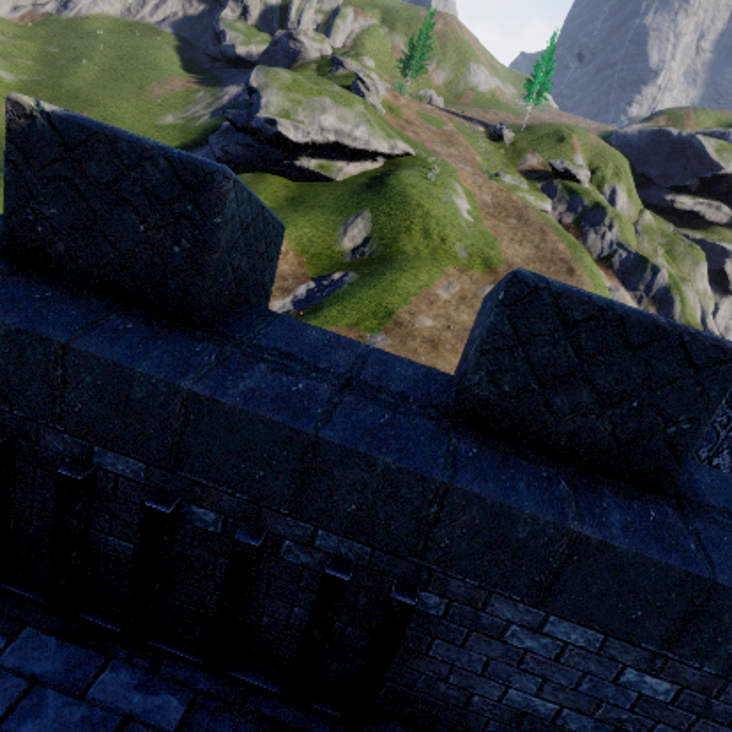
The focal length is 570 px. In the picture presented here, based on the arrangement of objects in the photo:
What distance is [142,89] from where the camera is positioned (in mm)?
64676

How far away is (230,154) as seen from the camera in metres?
46.3

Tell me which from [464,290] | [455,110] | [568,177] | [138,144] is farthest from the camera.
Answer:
[455,110]

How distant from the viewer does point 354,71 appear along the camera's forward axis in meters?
58.3

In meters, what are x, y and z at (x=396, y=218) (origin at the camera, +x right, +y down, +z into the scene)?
(2.21, -10.03, 37.65)

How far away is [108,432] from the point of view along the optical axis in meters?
3.19

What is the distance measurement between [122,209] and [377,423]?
193cm

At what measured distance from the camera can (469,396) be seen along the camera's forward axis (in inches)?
130

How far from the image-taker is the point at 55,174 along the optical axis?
11.0 ft

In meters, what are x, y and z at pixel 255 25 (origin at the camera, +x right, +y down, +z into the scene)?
(-13.88, -43.72, 71.94)

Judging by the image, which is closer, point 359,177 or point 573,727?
point 573,727

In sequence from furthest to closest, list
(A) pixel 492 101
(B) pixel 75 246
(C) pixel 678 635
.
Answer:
(A) pixel 492 101 > (B) pixel 75 246 > (C) pixel 678 635

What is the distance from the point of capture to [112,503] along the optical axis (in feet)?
11.1

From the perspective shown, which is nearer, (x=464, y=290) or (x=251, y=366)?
(x=251, y=366)

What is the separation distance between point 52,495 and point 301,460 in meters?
1.59

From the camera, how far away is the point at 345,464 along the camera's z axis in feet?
9.59

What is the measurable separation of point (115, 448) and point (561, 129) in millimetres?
69914

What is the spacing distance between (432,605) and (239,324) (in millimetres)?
2077

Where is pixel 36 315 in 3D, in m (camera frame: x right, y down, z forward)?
(-1.76, -0.28, 3.16)

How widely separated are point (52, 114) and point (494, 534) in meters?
3.32

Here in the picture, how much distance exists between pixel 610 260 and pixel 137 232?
5109cm

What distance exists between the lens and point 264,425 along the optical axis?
2944mm

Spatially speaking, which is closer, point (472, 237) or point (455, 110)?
point (472, 237)
